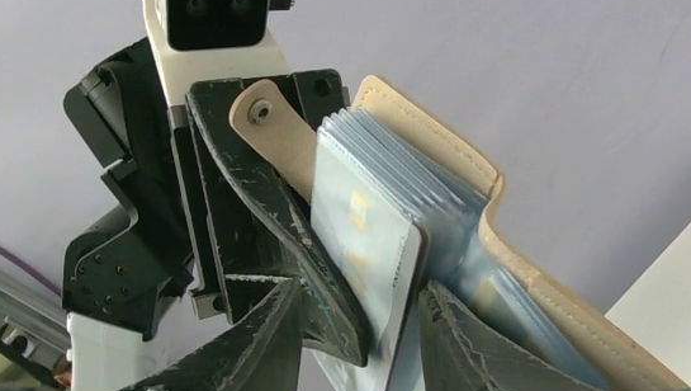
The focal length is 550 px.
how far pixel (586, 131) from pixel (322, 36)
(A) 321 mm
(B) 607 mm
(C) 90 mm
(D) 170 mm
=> A
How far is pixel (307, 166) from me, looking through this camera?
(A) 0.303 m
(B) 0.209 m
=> B
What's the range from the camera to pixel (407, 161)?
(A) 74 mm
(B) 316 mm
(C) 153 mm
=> C
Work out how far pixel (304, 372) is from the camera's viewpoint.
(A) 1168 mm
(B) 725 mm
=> B
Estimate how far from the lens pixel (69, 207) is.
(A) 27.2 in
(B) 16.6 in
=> A
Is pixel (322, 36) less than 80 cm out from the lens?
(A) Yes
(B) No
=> A
